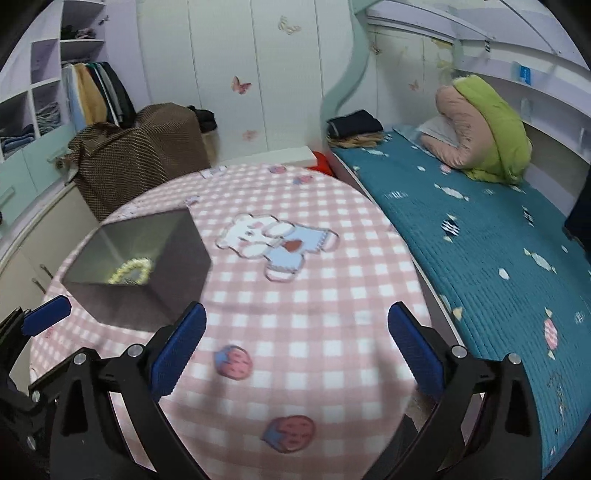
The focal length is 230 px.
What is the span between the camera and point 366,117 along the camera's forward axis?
1.175m

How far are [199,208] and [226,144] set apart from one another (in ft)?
4.133

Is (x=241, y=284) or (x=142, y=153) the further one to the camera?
(x=142, y=153)

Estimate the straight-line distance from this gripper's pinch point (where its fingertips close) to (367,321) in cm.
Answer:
6.5

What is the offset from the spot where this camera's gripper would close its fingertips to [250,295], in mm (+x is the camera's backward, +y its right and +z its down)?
(-63, -40, 11)

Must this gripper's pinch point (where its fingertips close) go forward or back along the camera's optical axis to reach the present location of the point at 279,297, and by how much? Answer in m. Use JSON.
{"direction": "forward", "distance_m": 0.057}

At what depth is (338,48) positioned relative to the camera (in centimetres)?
104.2

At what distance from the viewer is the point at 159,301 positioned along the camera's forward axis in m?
0.135

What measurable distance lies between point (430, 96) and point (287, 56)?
3.543ft

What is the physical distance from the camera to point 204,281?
0.671ft

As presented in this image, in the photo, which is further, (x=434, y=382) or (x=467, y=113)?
(x=467, y=113)

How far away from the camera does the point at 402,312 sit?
0.096 m

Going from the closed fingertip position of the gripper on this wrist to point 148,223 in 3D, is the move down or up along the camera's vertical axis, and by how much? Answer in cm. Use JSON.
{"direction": "up", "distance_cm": 5.4}

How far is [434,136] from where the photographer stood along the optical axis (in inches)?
41.22

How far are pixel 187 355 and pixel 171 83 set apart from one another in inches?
63.23

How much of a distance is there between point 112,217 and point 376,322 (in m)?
0.504

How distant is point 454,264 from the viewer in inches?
20.24

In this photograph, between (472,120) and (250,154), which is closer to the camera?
(472,120)

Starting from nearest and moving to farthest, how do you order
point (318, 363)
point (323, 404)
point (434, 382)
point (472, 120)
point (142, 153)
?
point (434, 382), point (323, 404), point (318, 363), point (142, 153), point (472, 120)

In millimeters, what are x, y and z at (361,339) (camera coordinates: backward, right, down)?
(-148, 47, 71)

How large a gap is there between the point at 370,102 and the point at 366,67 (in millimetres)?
257

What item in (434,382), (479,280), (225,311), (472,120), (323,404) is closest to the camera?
(434,382)

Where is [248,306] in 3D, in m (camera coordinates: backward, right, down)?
(-0.183, -0.039, 0.055)

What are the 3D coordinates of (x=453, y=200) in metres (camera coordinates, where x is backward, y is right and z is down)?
(-0.747, 0.632, -0.161)

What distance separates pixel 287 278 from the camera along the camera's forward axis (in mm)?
202

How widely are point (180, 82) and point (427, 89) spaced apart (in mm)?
1723

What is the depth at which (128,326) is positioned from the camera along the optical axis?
0.536 feet
